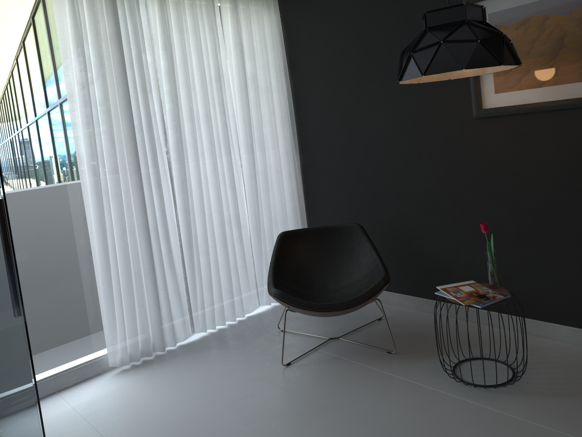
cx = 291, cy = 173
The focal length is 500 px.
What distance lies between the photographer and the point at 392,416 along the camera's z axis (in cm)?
237

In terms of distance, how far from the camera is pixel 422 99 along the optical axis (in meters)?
3.35

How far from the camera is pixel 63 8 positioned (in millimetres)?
3025

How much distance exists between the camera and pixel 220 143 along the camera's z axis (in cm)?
375

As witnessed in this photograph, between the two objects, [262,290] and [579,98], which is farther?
[262,290]

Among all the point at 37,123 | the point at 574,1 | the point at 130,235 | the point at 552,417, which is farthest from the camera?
the point at 130,235

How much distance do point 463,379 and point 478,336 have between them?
1.79 feet

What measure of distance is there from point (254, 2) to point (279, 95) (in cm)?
76

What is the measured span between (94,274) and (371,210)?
2002 mm

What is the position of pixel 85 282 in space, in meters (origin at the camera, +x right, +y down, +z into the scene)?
(-1.31, 0.69, 3.21)

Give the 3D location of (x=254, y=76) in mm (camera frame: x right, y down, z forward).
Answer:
(-285, -765, 3960)

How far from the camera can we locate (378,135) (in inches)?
144

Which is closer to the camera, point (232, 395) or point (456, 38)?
point (456, 38)

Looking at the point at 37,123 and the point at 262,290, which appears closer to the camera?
the point at 37,123

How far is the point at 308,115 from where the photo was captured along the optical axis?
4158 mm

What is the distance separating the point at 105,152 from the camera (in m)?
3.22

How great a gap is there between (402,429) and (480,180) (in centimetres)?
157

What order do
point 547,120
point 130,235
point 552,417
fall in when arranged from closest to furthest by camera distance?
point 552,417 < point 547,120 < point 130,235

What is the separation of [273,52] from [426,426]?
9.64 feet

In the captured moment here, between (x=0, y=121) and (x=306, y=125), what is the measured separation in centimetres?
222

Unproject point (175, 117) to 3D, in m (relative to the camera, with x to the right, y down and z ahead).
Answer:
(-0.80, -0.39, 3.48)

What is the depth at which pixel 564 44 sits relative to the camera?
2.66 m

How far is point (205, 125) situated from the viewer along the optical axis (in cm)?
369
